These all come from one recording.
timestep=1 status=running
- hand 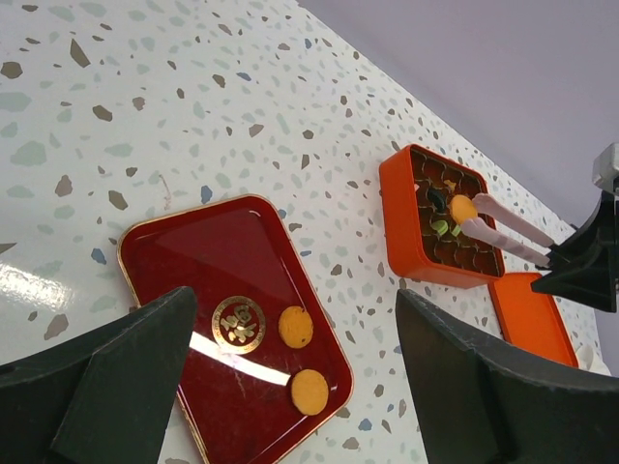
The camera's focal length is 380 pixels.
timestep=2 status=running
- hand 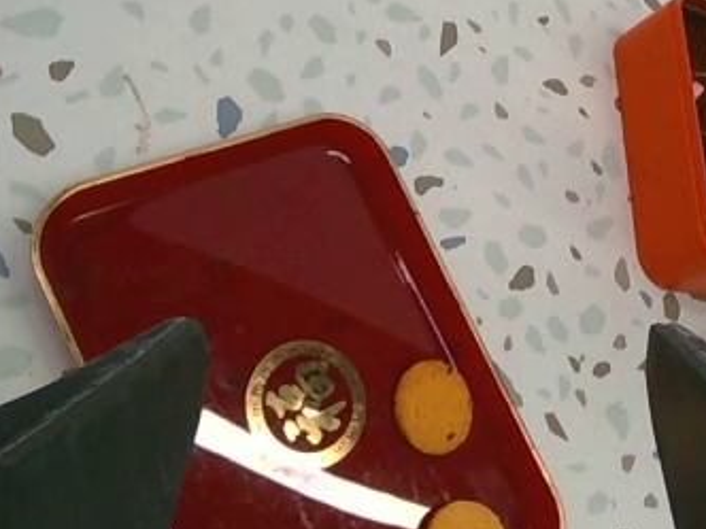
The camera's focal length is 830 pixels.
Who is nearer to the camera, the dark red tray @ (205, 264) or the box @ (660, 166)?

dark red tray

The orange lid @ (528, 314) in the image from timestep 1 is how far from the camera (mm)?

659

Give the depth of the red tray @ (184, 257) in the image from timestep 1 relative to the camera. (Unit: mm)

359

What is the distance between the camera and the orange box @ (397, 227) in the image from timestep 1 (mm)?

508

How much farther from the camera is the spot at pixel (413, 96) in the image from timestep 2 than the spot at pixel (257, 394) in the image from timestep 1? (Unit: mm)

99

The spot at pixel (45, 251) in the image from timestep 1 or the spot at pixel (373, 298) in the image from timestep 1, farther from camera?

spot at pixel (373, 298) in the image from timestep 1

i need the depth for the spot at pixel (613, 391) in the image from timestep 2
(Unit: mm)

449

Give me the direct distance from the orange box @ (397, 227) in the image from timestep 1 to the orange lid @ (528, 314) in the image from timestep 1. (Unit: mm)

340

